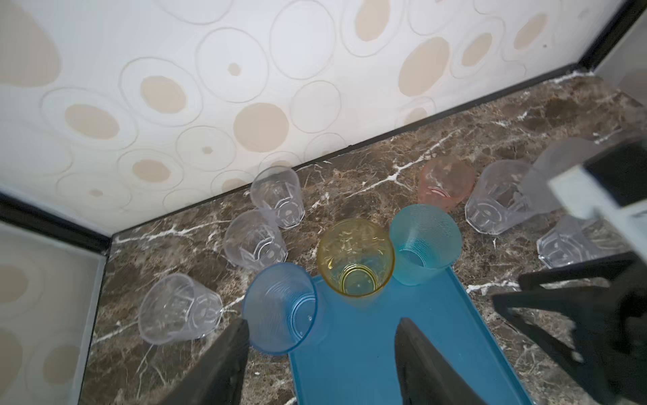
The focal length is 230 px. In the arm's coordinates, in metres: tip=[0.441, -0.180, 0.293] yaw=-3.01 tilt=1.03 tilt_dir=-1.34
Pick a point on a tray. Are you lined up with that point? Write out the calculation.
Tray: at (342, 370)
Where the gripper would land if lowered vertically: (349, 349)
Gap right in the image ≈ -0.012 m
Gap up in the image ≈ -0.023 m
Image right, in the arm's axes = (cos(yaw), sin(yaw)) = (cos(-3.01), sin(-3.01)) = (-0.991, -0.131)
Image up, in the arm's axes = (-sin(yaw), cos(yaw)) = (0.131, -0.991)
Move = gap right · image right + gap up · image up = -0.012 · (-0.991, -0.131) + (-0.023) · (0.131, -0.991) = (0.009, 0.024) m
Goal = tip + move = (0.441, -0.180) + (0.009, 0.024) = (0.450, -0.156) m
Distance to move = √(0.009² + 0.024²) = 0.026 m
Lined up (within 0.02 m)? 0.026 ≥ 0.02, so no
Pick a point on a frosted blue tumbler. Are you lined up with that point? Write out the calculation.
Frosted blue tumbler: at (423, 232)
Where the gripper would land if lowered vertically: (349, 349)
Gap right in the image ≈ 0.106 m
Gap up in the image ≈ 0.116 m
Image right, in the arm's axes = (cos(yaw), sin(yaw)) = (cos(-3.01), sin(-3.01)) = (-0.991, -0.131)
Image up, in the arm's axes = (-sin(yaw), cos(yaw)) = (0.131, -0.991)
Move = gap right · image right + gap up · image up = 0.106 · (-0.991, -0.131) + 0.116 · (0.131, -0.991) = (-0.090, -0.129) m
Goal = tip + move = (0.441, -0.180) + (-0.090, -0.129) = (0.351, -0.309) m
Distance to move = √((-0.090)² + (-0.129)²) = 0.157 m
Lined up (within 0.02 m)? 0.157 ≥ 0.02, so no
